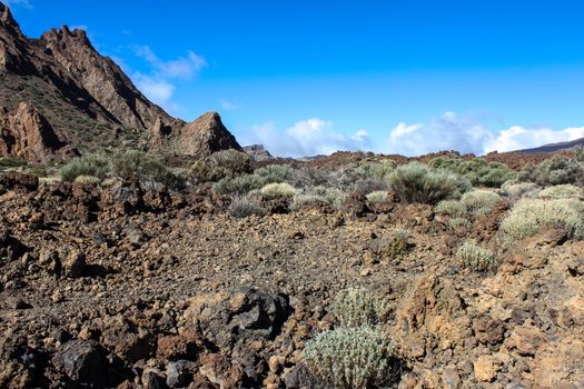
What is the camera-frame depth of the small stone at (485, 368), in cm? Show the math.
Opposite edges: (485, 355), (485, 382)
Real size across the view ≈ 22.9 cm
Size in pixels = 382 - 355 = 27 px
Focal length ≈ 500 px
Depth = focal length × real size / size in pixels = 500 × 22.9 / 27 = 424.1 cm
